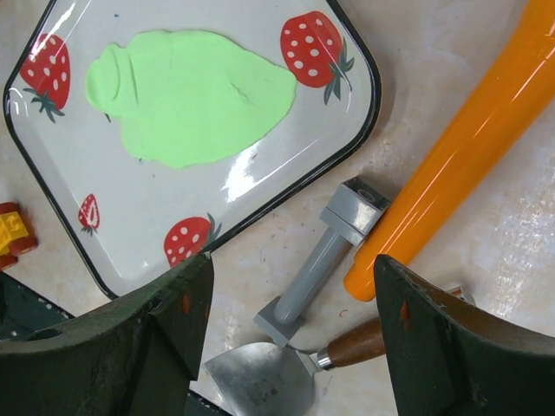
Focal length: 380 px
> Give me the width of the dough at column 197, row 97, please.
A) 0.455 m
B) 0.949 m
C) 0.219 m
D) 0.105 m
D
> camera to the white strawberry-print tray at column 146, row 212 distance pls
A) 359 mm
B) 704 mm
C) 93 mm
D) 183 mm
A
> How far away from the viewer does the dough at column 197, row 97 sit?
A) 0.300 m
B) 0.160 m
A
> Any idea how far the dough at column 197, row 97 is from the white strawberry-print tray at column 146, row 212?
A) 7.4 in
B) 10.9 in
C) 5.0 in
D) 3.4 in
C
